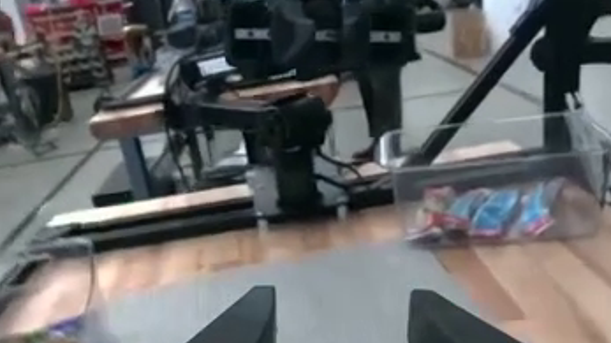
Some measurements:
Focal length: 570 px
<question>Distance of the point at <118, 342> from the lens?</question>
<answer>22.2 in</answer>
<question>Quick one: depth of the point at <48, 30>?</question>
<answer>213.2 in</answer>
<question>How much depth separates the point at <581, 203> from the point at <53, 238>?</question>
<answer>8.1 in</answer>
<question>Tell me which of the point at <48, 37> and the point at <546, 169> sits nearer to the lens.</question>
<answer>the point at <546, 169></answer>
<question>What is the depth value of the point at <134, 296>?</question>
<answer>25.7 in</answer>
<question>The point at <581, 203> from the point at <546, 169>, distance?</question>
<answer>2.2 in</answer>
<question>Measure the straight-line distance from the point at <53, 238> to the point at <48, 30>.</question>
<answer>205.0 in</answer>
